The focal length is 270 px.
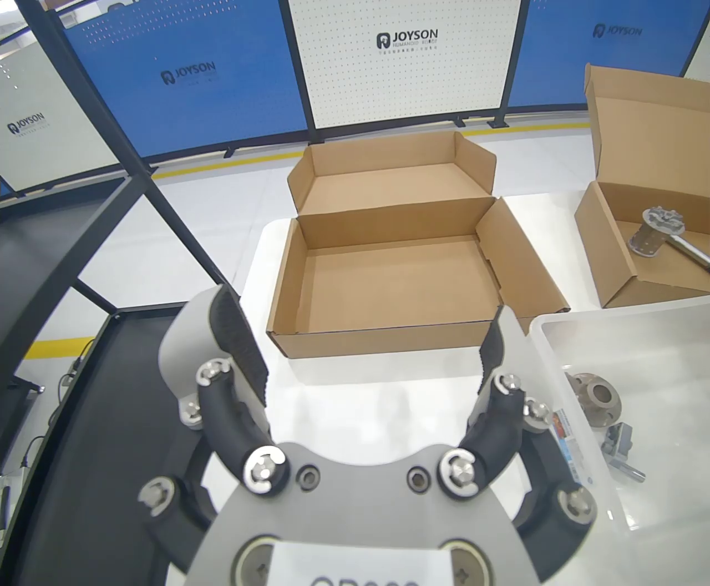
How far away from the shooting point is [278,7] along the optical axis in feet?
4.439

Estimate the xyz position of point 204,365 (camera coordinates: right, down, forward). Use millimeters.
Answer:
(-45, 21, 80)

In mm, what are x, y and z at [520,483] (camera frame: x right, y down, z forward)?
(159, 177, 238)

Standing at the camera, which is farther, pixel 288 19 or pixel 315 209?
pixel 288 19

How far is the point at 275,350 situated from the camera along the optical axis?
0.347 metres

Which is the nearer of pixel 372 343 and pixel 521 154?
pixel 372 343

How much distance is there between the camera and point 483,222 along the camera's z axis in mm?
418

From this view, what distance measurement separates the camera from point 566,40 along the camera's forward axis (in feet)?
4.984

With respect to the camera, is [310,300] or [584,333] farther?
[310,300]

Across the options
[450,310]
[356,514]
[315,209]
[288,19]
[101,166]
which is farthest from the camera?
[101,166]

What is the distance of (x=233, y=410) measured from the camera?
7.6 centimetres

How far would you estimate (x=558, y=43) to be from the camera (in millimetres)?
1538

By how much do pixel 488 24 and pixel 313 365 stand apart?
7.395 feet

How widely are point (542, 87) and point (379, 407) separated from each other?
8.345ft

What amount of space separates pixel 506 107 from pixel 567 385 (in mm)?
2396

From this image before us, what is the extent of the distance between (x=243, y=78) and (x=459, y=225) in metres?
1.903

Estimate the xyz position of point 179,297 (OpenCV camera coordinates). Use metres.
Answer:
(-0.767, 0.008, 1.155)

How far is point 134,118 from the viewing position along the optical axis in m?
1.671

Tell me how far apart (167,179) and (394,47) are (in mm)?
1810

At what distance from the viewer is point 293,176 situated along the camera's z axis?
0.438 metres

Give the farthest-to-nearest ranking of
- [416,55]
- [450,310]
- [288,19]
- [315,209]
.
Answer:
[416,55] → [288,19] → [315,209] → [450,310]

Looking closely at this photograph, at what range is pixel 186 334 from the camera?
8.5 centimetres

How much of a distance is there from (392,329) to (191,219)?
1.676 m
